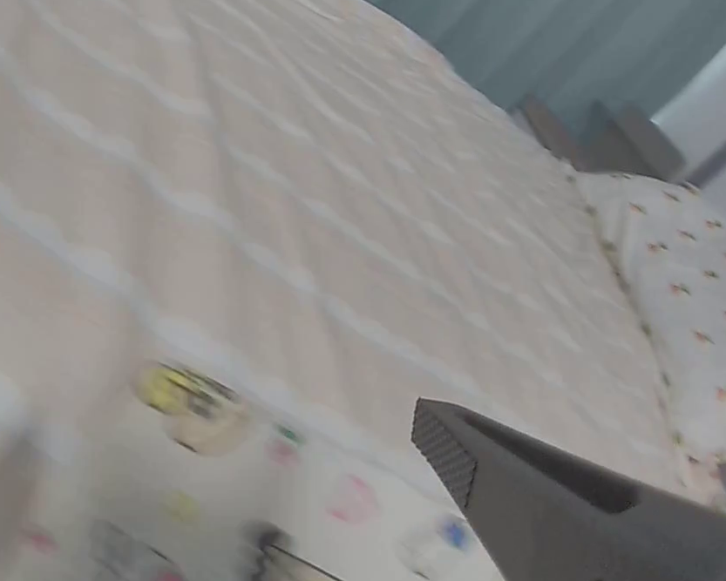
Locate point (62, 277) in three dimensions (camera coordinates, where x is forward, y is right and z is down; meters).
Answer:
(0.167, -0.127, -0.001)

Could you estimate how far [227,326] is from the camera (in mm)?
221

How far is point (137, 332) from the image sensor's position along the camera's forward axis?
18.3cm

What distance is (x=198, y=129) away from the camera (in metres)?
0.275

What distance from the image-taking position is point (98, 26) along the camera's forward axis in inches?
10.04

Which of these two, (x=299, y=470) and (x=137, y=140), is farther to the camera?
(x=137, y=140)

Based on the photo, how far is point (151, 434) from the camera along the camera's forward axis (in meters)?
0.165

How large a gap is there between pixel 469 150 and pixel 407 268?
1.188 feet

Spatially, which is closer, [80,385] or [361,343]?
[80,385]

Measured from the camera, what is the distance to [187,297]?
8.32 inches

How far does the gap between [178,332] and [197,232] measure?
64 millimetres

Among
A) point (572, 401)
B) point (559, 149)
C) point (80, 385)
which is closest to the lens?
point (80, 385)

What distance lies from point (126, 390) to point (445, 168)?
467 millimetres

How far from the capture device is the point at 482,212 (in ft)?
1.796

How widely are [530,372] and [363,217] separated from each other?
0.681 feet

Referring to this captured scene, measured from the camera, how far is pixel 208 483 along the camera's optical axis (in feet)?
0.556

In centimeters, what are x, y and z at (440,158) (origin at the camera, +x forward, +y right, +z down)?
(55.7, 10.0, -15.7)

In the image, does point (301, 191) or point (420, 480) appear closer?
point (420, 480)

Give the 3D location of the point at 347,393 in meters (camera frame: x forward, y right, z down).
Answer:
(0.256, -0.007, 0.056)

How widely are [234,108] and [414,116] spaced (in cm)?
32.7

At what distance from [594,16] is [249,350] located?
143.9 cm

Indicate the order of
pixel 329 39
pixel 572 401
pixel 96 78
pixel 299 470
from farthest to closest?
1. pixel 329 39
2. pixel 572 401
3. pixel 96 78
4. pixel 299 470

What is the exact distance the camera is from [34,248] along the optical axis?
0.162 metres
